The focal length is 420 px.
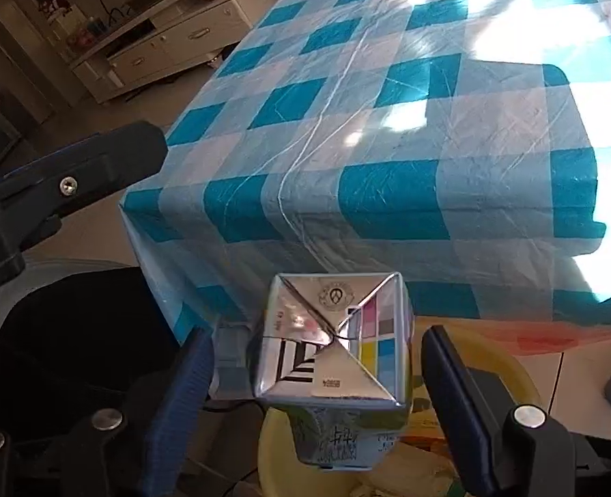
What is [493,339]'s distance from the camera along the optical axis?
279 millimetres

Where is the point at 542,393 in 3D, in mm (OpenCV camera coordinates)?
(299, 188, 451)

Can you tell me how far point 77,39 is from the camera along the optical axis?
217.8 centimetres

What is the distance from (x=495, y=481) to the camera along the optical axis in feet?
0.210

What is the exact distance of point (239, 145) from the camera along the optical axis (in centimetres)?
29.9

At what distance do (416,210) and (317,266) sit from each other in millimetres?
92

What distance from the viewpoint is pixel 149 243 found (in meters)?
0.341

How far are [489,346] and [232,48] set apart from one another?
180.8 centimetres

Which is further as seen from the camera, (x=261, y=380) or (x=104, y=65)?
(x=104, y=65)

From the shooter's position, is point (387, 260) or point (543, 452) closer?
point (543, 452)

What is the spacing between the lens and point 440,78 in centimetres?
23.5

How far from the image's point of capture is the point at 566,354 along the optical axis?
0.459 meters

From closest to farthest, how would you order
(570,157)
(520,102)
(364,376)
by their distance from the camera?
(364,376) < (570,157) < (520,102)

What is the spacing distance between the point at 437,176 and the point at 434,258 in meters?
0.047

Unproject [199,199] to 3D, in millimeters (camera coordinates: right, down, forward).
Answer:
(-72, -33, 277)

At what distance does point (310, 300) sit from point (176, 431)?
0.150ft

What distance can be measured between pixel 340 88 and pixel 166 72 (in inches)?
78.13

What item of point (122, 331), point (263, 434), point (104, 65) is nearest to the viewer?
point (263, 434)

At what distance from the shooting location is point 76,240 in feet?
4.976

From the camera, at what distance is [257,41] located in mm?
438

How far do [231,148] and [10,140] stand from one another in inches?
202.36

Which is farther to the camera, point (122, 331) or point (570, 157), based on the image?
point (122, 331)

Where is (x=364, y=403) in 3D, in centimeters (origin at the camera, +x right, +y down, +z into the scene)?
(1.3, 3.4, 8.8)
